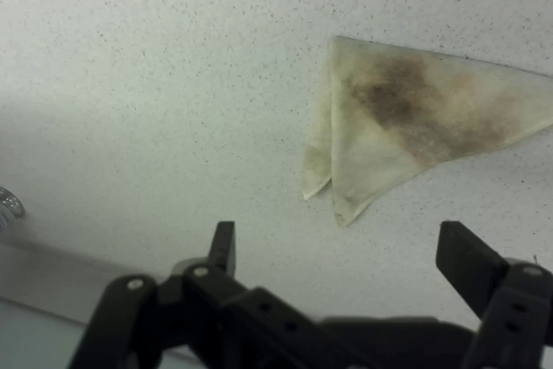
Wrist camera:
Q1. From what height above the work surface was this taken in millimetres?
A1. 339 millimeters

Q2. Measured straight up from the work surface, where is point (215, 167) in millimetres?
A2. 0 millimeters

